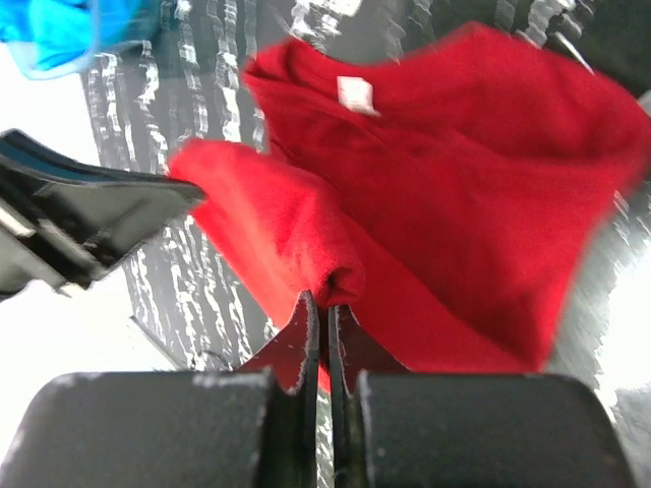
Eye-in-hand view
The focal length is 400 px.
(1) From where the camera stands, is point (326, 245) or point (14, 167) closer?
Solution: Point (326, 245)
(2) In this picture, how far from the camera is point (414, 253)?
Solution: 250 millimetres
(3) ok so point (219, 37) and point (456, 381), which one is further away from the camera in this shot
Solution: Point (219, 37)
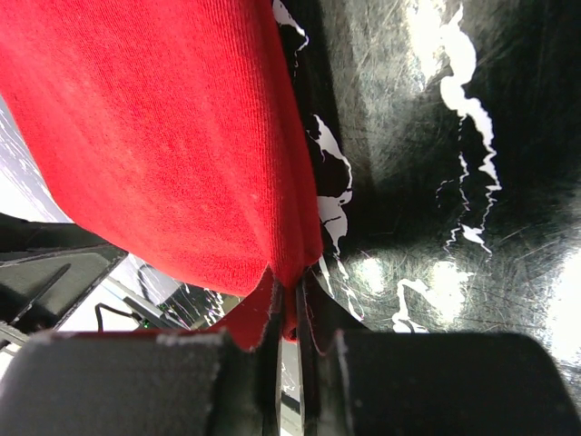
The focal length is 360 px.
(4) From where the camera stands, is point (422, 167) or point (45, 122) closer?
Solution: Point (422, 167)
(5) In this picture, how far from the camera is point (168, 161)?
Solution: 136 millimetres
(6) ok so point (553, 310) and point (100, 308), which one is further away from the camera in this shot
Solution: Point (100, 308)
